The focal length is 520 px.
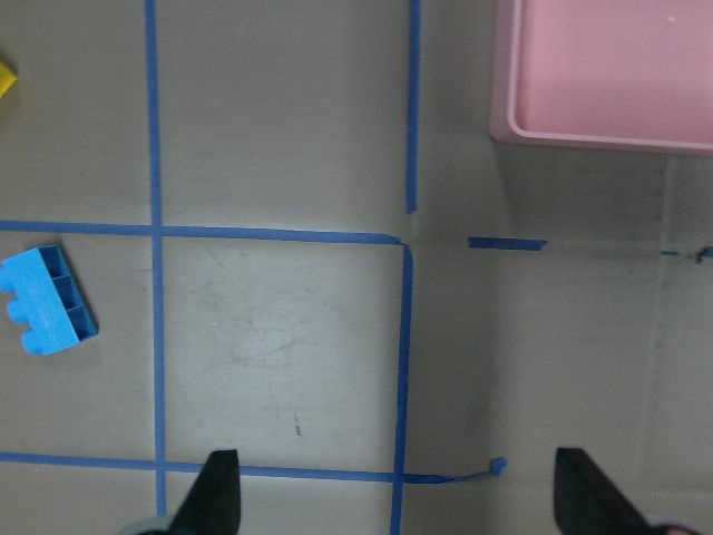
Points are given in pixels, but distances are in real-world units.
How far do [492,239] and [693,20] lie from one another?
0.262 metres

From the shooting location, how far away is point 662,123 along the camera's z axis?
0.471m

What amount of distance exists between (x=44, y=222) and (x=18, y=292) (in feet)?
0.231

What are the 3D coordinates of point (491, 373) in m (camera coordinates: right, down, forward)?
(0.128, 0.105, 0.505)

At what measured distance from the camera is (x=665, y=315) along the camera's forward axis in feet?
1.626

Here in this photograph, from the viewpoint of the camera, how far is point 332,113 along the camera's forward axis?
475mm

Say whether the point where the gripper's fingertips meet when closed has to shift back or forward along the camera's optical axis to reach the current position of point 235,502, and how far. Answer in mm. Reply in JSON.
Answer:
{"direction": "back", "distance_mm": 20}

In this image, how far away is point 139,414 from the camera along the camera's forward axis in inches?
20.32

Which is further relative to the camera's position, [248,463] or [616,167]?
[248,463]

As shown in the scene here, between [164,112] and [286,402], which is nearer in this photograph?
[164,112]

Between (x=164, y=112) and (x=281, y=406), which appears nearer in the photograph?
(x=164, y=112)

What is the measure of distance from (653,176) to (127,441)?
22.54 inches

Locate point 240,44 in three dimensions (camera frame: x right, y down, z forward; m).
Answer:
(-0.110, -0.202, 0.468)

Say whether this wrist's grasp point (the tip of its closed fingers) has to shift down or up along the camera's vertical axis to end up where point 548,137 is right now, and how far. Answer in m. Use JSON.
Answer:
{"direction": "up", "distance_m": 0.153}

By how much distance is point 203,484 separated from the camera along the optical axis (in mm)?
124

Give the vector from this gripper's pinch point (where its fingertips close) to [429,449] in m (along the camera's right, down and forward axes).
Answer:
(0.056, 0.125, 0.356)

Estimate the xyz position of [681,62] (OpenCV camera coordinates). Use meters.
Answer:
(0.289, -0.184, 0.464)

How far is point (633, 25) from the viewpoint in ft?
1.510

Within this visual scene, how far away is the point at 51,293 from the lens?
1.551 ft

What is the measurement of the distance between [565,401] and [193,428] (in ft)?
1.217

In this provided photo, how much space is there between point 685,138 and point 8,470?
740 millimetres

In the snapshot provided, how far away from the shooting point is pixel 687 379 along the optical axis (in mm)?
503

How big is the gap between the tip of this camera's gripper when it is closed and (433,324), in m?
0.344

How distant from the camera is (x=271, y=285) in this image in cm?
49.7

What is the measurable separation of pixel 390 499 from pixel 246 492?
14.7 centimetres
